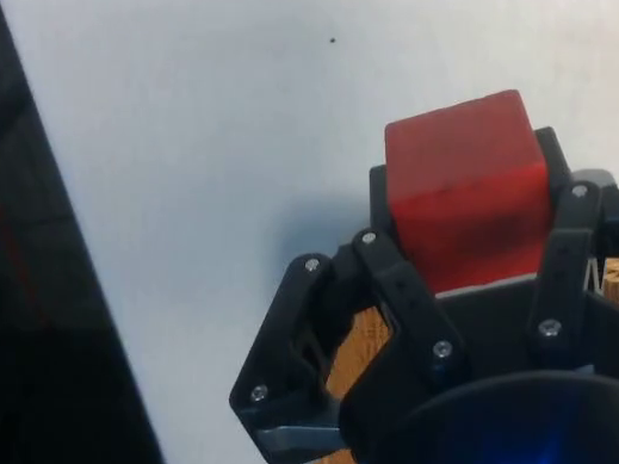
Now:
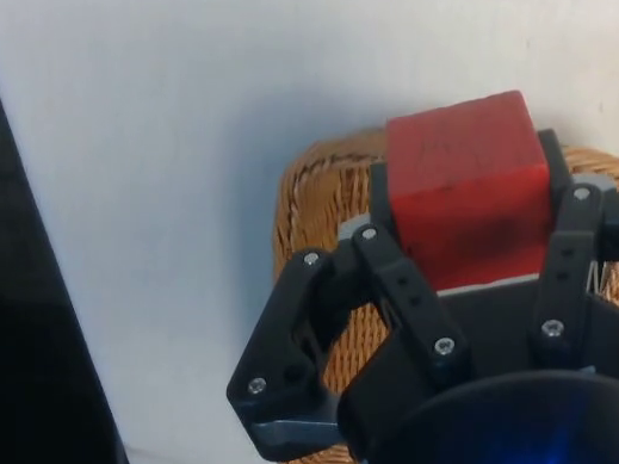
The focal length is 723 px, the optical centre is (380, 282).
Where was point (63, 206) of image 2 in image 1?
[124, 291]
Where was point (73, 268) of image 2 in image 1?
[132, 341]
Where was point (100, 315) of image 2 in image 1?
[156, 379]
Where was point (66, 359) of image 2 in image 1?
[113, 384]
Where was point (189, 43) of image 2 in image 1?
[233, 159]
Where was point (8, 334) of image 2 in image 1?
[59, 361]
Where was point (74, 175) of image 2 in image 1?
[134, 266]
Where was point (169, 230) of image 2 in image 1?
[217, 308]
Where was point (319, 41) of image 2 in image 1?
[345, 154]
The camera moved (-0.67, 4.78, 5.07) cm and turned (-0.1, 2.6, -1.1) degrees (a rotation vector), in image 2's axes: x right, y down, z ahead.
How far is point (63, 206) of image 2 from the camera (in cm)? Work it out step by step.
Match in image 1: (124, 291)
Lens distortion: small
Corrected for the turn = (124, 291) rotated by (0.1, -2.6, 1.1) degrees = (86, 285)
Shift in y = 285 − 206 = 79 px
Pixels from centre = 285 − 282 = 3 px
Depth = (focal length × move down − pixels from centre × move ahead) ÷ shift = (723 × 4.78 − 3 × 5.07) ÷ 79 = (3455.94 − 15.21) ÷ 79 = 3440.73 ÷ 79 = 43.6 cm
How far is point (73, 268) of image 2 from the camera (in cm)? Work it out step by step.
Match in image 1: (132, 341)
Lens distortion: small
Corrected for the turn = (132, 341) rotated by (0.1, -2.6, 1.1) degrees = (94, 336)
Shift in y = 336 − 268 = 68 px
Pixels from centre = 336 − 282 = 54 px
Depth = (focal length × move down − pixels from centre × move ahead) ÷ shift = (723 × 4.78 − 54 × 5.07) ÷ 68 = (3455.94 − 273.78) ÷ 68 = 3182.16 ÷ 68 = 46.8 cm
